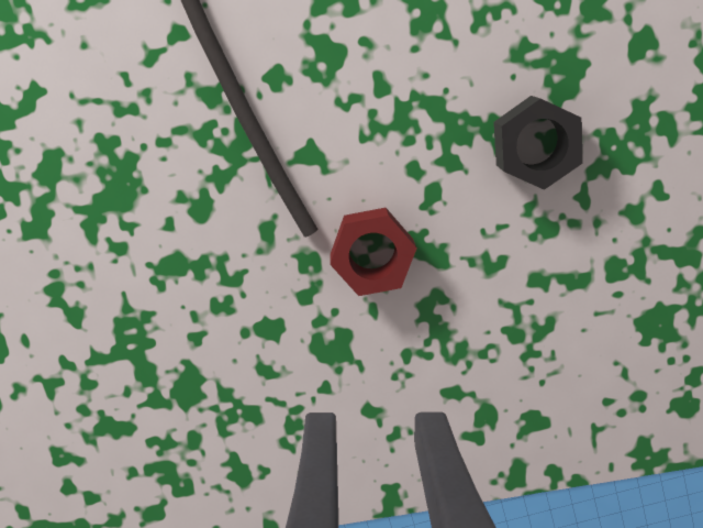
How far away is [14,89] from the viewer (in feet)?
0.874

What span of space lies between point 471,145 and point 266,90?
72mm

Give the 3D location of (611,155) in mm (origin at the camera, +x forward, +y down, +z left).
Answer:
(277, -37, -88)

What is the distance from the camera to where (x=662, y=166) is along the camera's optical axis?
27.8 centimetres

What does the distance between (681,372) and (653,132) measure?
90 millimetres

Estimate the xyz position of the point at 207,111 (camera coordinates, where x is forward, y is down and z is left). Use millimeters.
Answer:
(270, -51, 48)

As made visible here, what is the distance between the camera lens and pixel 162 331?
29.1cm

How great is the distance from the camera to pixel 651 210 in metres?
0.282

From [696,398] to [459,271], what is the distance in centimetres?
10.3

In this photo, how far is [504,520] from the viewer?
315 mm

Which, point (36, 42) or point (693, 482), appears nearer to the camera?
point (36, 42)

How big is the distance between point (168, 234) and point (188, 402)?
2.51 inches

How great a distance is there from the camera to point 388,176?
277mm

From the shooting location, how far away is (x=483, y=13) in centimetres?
26.3

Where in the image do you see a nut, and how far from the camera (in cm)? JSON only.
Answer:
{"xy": [383, 273], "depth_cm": 27.7}

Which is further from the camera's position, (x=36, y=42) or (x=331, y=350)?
(x=331, y=350)

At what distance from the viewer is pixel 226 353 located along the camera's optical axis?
0.963ft
